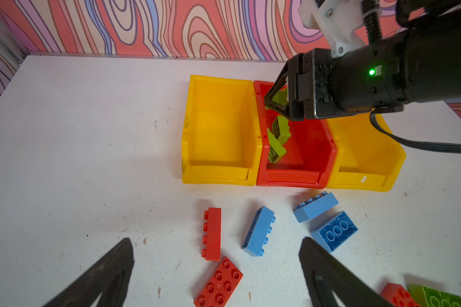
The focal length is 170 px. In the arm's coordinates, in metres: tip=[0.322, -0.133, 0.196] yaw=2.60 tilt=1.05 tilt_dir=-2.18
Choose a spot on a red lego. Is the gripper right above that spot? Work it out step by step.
Red lego: pixel (214, 295)
Where the gripper would land: (199, 262)
Offset right in the image ≈ 0.020 m
Offset up in the image ≈ -0.035 m
Image right, in the arm's axes = (cos(yaw), sin(yaw)) = (cos(2.60), sin(2.60)) = (-0.857, 0.516)
Image up, in the arm's axes = (-sin(yaw), cos(yaw)) = (-0.516, -0.857)
Move = offset right × image right + offset up × image up = 0.020 × (-0.857, 0.516) + (-0.035) × (-0.516, -0.857) = (0.001, 0.040) m
Target = tip + move = (0.322, -0.133) + (0.001, 0.040) = (0.323, -0.093) m
Distance to move = √(0.001² + 0.040²) = 0.040 m
Lined up (within 0.02 m)? 0.040 ≥ 0.02, so no
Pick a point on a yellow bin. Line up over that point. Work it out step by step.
Yellow bin: pixel (221, 146)
Where the gripper would land: (199, 262)
Offset right in the image ≈ 0.034 m
Offset up in the image ≈ 0.184 m
Image right, in the arm's axes = (cos(yaw), sin(yaw)) = (cos(2.60), sin(2.60)) = (-0.857, 0.516)
Image up, in the arm's axes = (-sin(yaw), cos(yaw)) = (-0.516, -0.857)
Move = offset right × image right + offset up × image up = 0.034 × (-0.857, 0.516) + 0.184 × (-0.516, -0.857) = (-0.124, -0.140) m
Target = tip + move = (0.322, -0.133) + (-0.124, -0.140) = (0.198, -0.273) m
Distance to move = √((-0.124)² + (-0.140)²) = 0.187 m
Already lined up (within 0.02 m)? 0.187 ≥ 0.02, so no
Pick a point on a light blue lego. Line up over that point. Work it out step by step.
Light blue lego: pixel (257, 239)
Where the gripper would land: (199, 262)
Offset right in the image ≈ 0.078 m
Offset up in the image ≈ 0.025 m
Image right, in the arm's axes = (cos(yaw), sin(yaw)) = (cos(2.60), sin(2.60)) = (-0.857, 0.516)
Image up, in the arm's axes = (-sin(yaw), cos(yaw)) = (-0.516, -0.857)
Move = offset right × image right + offset up × image up = 0.078 × (-0.857, 0.516) + 0.025 × (-0.516, -0.857) = (-0.080, 0.019) m
Target = tip + move = (0.322, -0.133) + (-0.080, 0.019) = (0.242, -0.114) m
Distance to move = √((-0.080)² + 0.019²) = 0.082 m
Already lined up (within 0.02 m)? 0.082 ≥ 0.02, so no
